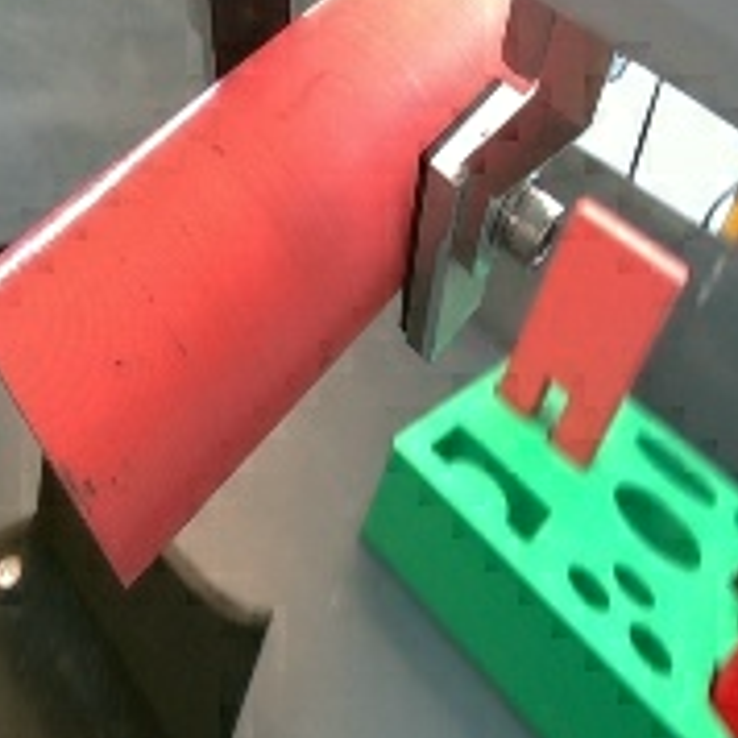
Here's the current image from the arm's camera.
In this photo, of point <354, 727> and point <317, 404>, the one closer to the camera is point <354, 727>.
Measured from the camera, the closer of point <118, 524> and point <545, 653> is point <118, 524>.
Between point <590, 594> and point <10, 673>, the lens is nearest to point <10, 673>.
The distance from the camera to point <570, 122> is 4.0 in.
